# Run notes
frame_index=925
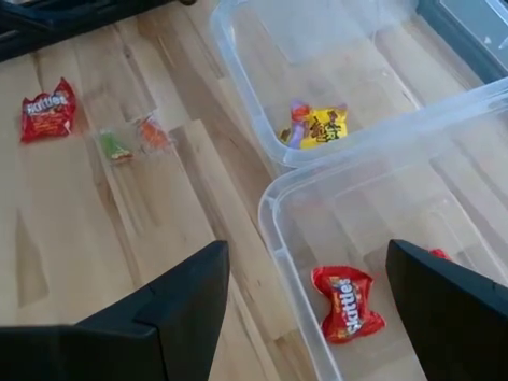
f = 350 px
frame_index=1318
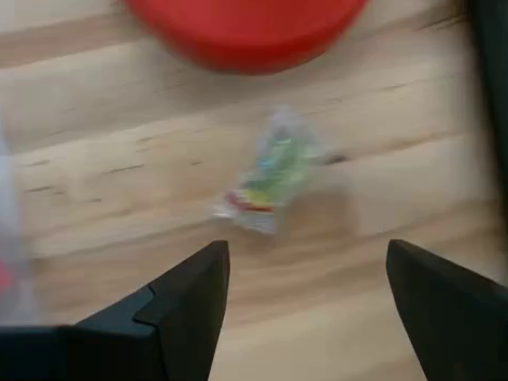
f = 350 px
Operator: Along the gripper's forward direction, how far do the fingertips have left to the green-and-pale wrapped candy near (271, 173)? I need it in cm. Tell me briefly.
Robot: Approx. 9.2 cm.
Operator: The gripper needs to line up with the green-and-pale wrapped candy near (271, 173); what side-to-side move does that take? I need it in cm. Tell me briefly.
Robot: About 1.4 cm to the left, I think.
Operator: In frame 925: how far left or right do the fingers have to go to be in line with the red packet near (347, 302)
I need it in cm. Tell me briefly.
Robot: Maybe 5.7 cm to the right.
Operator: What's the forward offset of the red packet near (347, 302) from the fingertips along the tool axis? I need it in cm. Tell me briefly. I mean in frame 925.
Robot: 18.9 cm forward.
